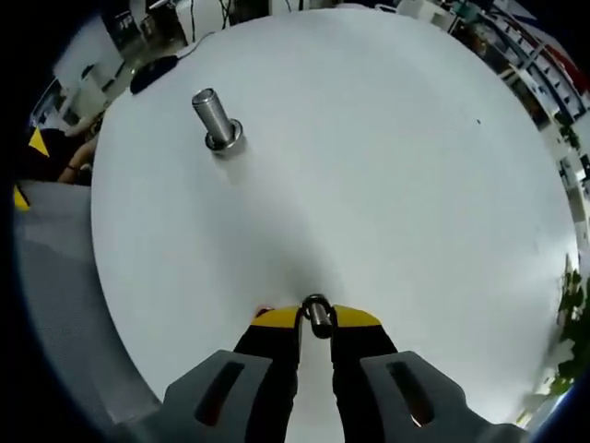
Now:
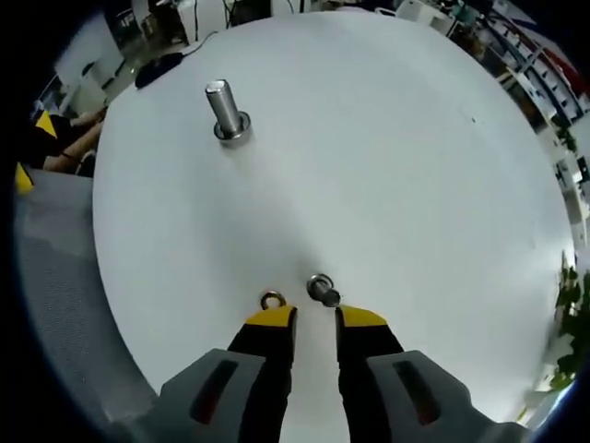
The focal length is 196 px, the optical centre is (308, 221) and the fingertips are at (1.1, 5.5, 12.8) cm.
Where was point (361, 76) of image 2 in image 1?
[362, 75]
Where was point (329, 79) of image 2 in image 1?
[328, 79]
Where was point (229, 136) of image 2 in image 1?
[221, 146]
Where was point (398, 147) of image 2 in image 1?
[401, 151]
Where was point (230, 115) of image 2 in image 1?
[220, 125]
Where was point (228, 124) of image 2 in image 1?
[219, 134]
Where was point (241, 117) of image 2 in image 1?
[233, 125]
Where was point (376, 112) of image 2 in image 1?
[378, 113]
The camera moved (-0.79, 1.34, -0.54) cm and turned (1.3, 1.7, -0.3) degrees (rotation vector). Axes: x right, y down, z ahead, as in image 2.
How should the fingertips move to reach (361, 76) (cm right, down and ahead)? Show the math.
Same point in image 1: (362, 75)
Lens distortion: too large to triangulate
Depth ≈ 20.4 cm
Right of the camera ≈ 7.2 cm
Down from the camera ≈ -19.7 cm
Offset = (right, down, depth) − fingertips = (7.2, -19.7, 20.4) − (1.1, 5.5, 12.8) = (6.1, -25.2, 7.6) cm
Between the fingers? no
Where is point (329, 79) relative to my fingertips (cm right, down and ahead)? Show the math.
Same point in image 1: (328, 79)
Lens distortion: too large to triangulate
Depth ≈ 19.7 cm
Right of the camera ≈ 2.6 cm
Down from the camera ≈ -17.7 cm
Offset = (right, down, depth) − fingertips = (2.6, -17.7, 19.7) − (1.1, 5.5, 12.8) = (1.5, -23.2, 6.9) cm
Between the fingers? no
